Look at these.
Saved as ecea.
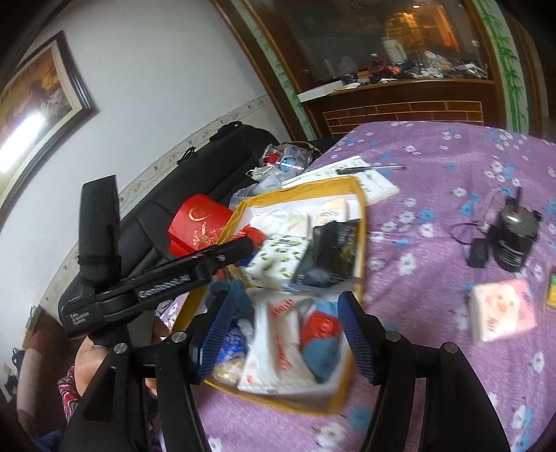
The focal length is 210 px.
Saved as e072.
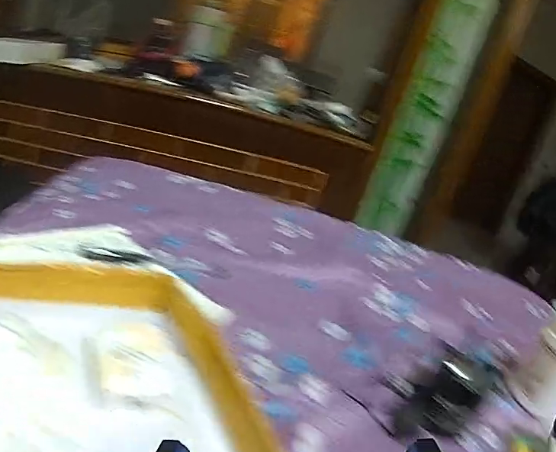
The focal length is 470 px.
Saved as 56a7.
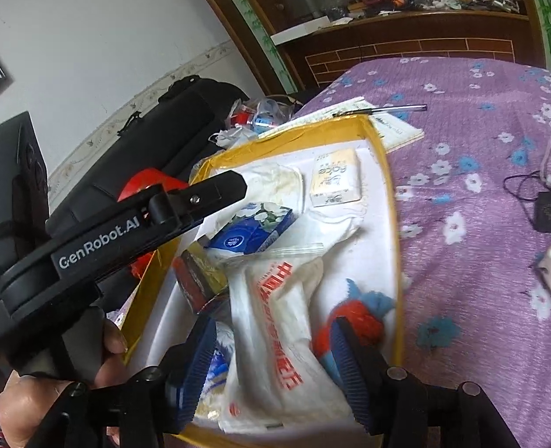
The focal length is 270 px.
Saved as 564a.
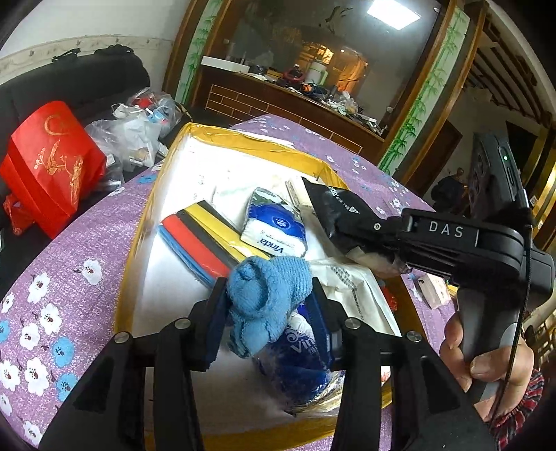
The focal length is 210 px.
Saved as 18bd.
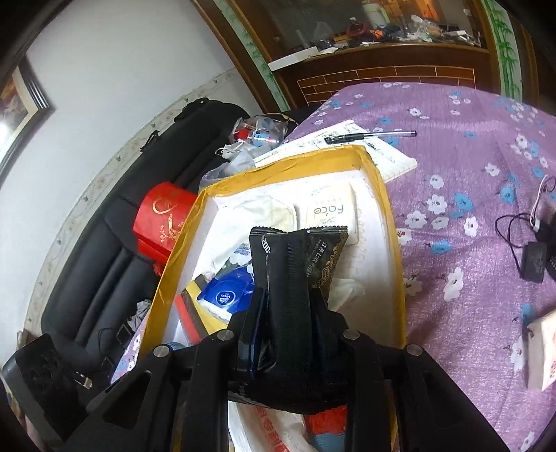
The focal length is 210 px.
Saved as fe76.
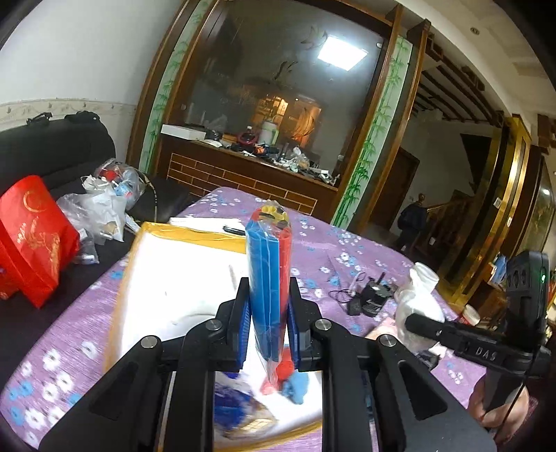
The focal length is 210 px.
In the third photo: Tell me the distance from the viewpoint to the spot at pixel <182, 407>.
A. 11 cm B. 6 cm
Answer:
B. 6 cm
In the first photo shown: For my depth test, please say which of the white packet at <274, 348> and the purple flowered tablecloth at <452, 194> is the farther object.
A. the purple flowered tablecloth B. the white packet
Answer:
A. the purple flowered tablecloth
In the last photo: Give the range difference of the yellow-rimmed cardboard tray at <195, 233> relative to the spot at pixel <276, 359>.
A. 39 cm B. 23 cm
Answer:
B. 23 cm
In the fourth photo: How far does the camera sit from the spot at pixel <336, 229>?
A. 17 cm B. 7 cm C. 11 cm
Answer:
A. 17 cm
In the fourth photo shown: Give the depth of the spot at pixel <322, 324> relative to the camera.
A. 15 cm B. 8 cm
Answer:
B. 8 cm
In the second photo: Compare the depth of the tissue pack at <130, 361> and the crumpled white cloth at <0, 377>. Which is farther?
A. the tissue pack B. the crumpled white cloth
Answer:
A. the tissue pack
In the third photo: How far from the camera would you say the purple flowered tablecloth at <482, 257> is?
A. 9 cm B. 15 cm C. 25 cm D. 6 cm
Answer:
B. 15 cm
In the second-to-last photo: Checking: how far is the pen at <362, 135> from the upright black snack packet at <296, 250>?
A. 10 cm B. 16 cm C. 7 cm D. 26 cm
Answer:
D. 26 cm
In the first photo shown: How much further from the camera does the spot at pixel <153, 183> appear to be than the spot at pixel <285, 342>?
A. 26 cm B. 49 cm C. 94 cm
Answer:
C. 94 cm
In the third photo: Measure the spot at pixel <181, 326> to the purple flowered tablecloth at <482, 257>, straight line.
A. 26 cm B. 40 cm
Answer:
A. 26 cm
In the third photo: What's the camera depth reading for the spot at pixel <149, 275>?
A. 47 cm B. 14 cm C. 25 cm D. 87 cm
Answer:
C. 25 cm
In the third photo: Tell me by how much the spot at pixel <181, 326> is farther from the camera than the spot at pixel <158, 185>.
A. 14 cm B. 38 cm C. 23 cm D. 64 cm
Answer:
A. 14 cm
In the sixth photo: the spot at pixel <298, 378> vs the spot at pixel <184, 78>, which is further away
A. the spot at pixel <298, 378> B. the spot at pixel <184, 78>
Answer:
B. the spot at pixel <184, 78>
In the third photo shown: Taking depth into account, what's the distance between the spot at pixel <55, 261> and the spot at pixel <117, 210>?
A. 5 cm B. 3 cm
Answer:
B. 3 cm
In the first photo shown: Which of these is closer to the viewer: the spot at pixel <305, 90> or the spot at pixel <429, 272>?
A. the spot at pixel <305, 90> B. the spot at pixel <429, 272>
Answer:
B. the spot at pixel <429, 272>
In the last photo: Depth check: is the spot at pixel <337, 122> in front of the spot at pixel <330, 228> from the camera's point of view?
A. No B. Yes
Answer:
A. No
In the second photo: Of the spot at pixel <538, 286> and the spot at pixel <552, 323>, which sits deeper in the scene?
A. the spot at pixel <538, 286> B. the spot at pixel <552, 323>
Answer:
A. the spot at pixel <538, 286>
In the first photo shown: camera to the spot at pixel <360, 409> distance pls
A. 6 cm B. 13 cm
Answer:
B. 13 cm
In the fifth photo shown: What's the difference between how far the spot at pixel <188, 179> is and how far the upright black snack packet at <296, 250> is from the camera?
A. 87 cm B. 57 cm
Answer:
A. 87 cm
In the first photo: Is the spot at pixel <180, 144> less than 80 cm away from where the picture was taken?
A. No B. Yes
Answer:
A. No
